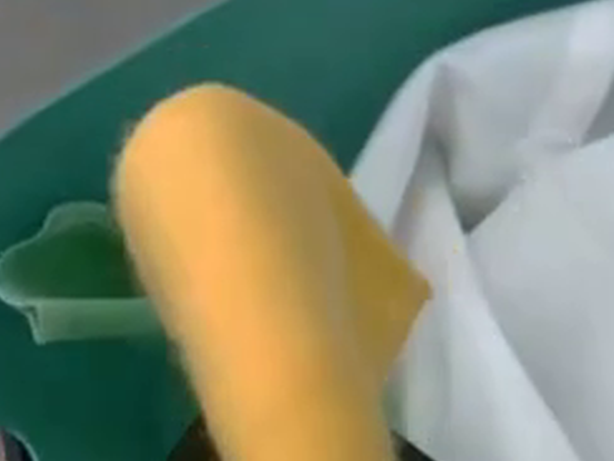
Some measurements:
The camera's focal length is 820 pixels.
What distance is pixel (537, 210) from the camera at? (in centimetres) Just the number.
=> 20.6
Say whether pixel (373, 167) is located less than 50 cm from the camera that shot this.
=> Yes
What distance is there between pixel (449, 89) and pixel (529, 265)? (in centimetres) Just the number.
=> 4.9
